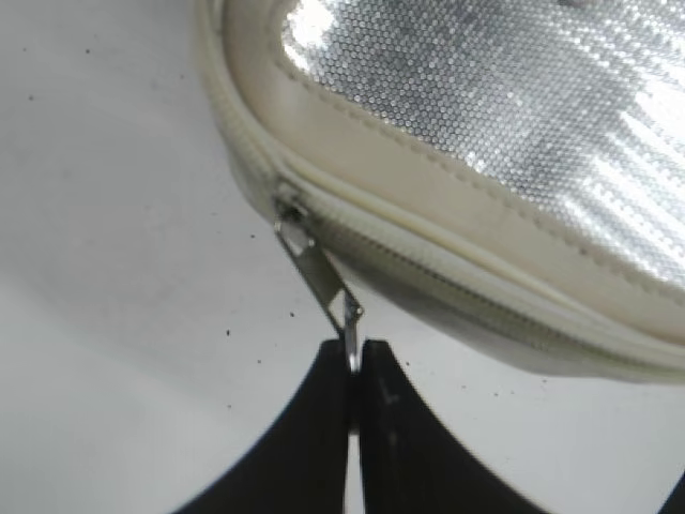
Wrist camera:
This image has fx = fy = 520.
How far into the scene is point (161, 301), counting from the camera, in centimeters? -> Approx. 23.0 cm
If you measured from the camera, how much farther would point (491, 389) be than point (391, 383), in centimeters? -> Approx. 14.6 cm
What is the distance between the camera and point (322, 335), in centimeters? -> Approx. 23.6 cm
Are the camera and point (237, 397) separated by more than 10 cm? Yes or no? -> Yes
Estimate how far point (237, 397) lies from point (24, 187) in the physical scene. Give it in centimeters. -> Approx. 12.7 cm
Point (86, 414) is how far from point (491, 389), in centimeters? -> Approx. 17.8 cm
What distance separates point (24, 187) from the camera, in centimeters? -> Approx. 22.5 cm
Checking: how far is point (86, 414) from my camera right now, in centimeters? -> Approx. 22.7 cm
